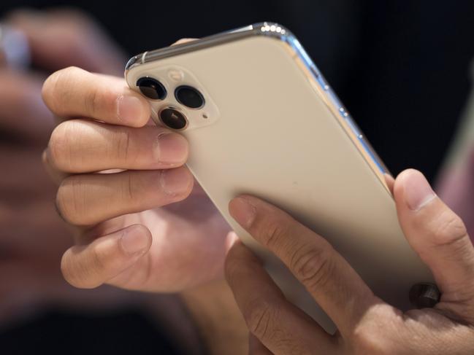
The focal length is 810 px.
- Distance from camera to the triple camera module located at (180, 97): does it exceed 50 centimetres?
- No
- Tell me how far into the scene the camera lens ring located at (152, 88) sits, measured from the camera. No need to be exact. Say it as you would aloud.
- Thirty-four centimetres
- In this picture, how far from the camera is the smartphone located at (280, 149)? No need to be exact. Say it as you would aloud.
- Thirty-five centimetres
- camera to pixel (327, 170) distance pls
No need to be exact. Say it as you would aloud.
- Thirty-five centimetres
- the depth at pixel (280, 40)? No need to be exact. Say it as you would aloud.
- Thirty centimetres
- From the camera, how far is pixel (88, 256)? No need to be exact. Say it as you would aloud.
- Thirty-eight centimetres
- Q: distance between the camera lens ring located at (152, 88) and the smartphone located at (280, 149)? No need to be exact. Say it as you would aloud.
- Six centimetres
